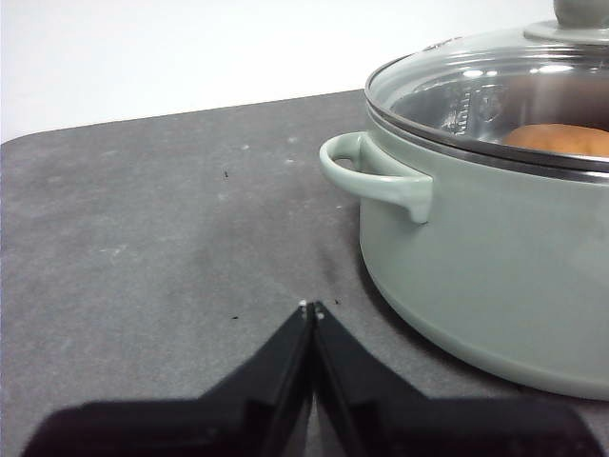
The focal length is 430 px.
I'm checking: the spot at column 260, row 286 further than 0.1 meters from the camera?
[1] Yes [2] No
=> 1
Estimate how far from the lens the spot at column 493, row 179 is.
[1] 0.302 meters [2] 0.175 meters [3] 0.521 meters [4] 0.101 meters
=> 2
How far away from the viewer does the spot at column 173, row 50 sit?
[1] 0.248 meters [2] 0.691 meters [3] 0.414 meters [4] 0.149 meters
=> 2
how far is the spot at column 493, row 179 from the spot at column 260, row 286 in real life
[1] 0.425 meters [2] 0.045 meters [3] 0.095 meters [4] 0.202 meters
=> 4
For this photo, is the spot at column 381, row 115 or the spot at column 288, row 412 closer to the camera?
[1] the spot at column 381, row 115 [2] the spot at column 288, row 412
=> 2
